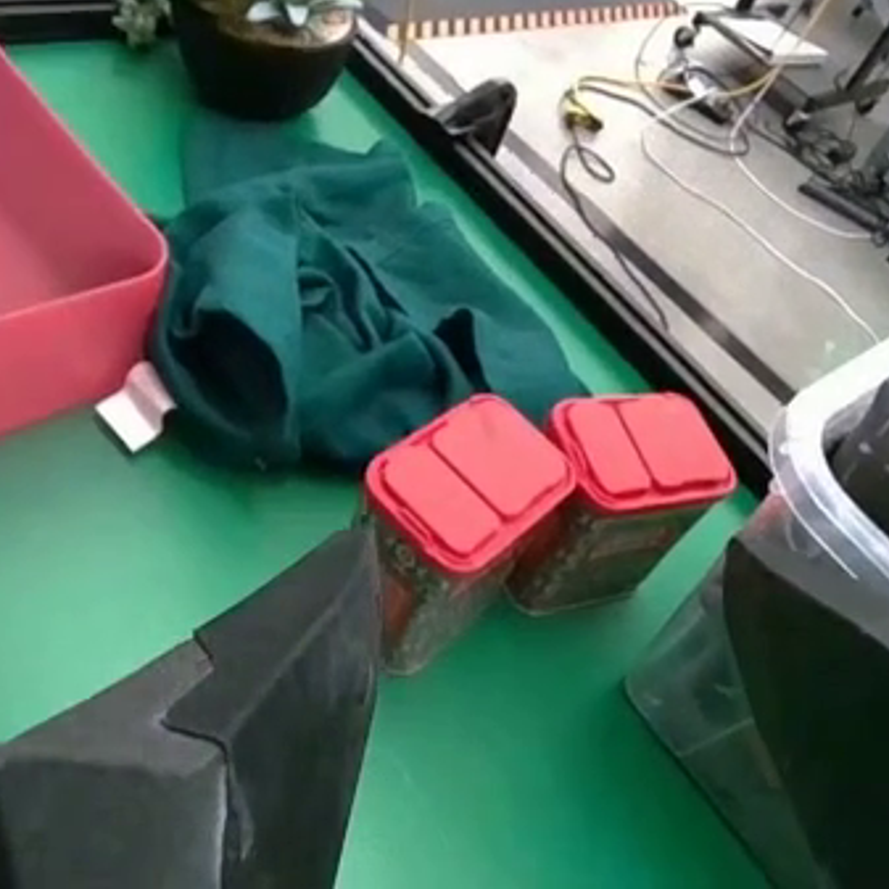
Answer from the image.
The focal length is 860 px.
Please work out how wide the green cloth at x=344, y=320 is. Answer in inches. 6.6 in
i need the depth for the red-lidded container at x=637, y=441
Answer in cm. 30.9 cm
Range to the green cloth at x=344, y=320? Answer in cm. 36.7 cm
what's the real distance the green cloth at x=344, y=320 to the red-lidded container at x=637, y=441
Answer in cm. 13.8 cm
